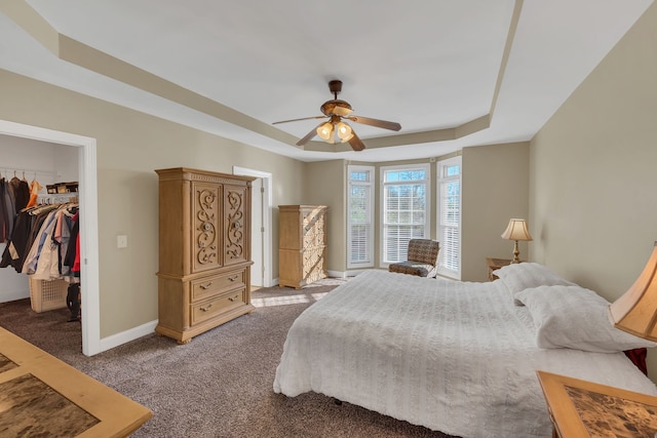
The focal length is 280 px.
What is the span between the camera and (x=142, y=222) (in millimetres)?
3139

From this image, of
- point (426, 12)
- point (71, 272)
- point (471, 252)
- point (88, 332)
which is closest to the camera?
point (426, 12)

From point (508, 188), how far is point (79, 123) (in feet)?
17.4

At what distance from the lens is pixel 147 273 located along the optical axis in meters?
3.20

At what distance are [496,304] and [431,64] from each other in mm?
2086

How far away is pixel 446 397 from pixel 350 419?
71cm

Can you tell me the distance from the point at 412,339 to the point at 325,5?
212cm

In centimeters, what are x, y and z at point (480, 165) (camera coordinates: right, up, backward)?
(239, 84, -445)

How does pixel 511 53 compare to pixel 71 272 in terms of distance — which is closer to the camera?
pixel 511 53

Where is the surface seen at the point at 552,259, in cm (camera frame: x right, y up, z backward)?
(235, -42, -298)

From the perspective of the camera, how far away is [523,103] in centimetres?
272

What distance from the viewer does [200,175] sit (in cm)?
311

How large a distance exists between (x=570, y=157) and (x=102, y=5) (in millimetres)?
3715

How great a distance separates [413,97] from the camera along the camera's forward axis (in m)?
3.18

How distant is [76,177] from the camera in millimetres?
4348

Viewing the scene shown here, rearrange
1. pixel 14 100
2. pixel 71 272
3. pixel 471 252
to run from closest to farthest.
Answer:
pixel 14 100
pixel 71 272
pixel 471 252

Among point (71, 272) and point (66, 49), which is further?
point (71, 272)

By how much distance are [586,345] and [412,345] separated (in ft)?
2.83

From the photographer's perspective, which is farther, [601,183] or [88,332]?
[88,332]

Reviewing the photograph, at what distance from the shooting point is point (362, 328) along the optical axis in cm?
186

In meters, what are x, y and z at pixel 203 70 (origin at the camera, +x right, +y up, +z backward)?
(-1.13, 1.34, -2.56)

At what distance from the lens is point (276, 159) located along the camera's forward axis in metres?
5.19

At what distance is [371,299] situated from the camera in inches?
95.3
